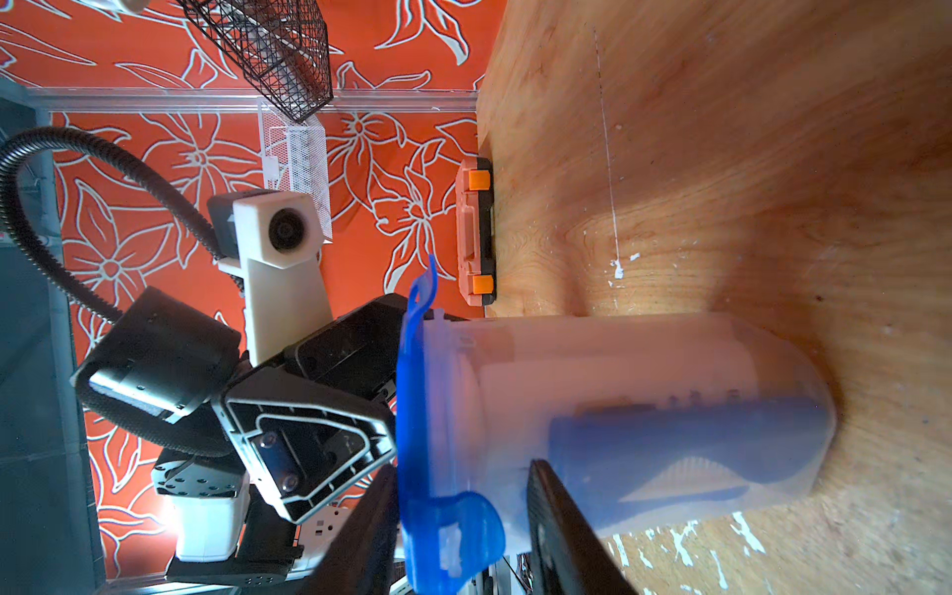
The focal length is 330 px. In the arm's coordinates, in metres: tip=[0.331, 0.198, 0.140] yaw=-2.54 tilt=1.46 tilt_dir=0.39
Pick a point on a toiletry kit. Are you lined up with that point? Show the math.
Toiletry kit: at (669, 448)
Spot straight below the gripper: (623, 467)
Offset right in the image ≈ -0.003 m
Offset up in the image ≈ 0.002 m
Image right, in the arm's axes = (cos(yaw), sin(yaw)) = (cos(-2.54), sin(-2.54)) = (-0.824, -0.566)
Image up, in the arm's axes = (-sin(yaw), cos(yaw)) = (0.566, -0.824)
Move = offset right · image right + offset up · image up = -0.003 · (-0.824, -0.566) + 0.002 · (0.566, -0.824) = (0.004, 0.000) m
New position = tip + move = (0.331, 0.198) + (0.004, 0.000) = (0.335, 0.198) m
Distance to move = √(0.004² + 0.000²) = 0.004 m
Lined up (within 0.02 m)? 0.004 < 0.02, so yes
